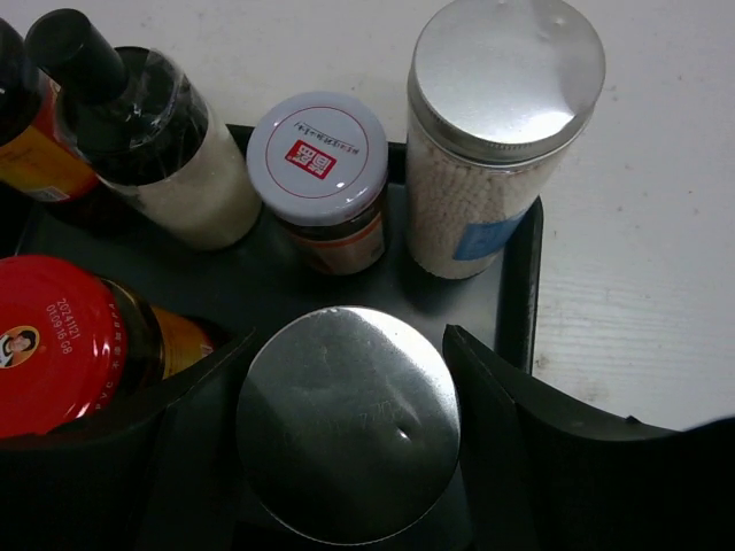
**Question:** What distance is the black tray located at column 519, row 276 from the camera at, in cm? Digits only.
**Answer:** 25.5

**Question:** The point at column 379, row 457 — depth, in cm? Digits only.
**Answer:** 9.3

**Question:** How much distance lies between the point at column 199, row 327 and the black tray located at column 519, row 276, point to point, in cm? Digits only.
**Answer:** 17.8

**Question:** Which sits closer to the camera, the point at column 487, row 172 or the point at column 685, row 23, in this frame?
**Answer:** point at column 487, row 172

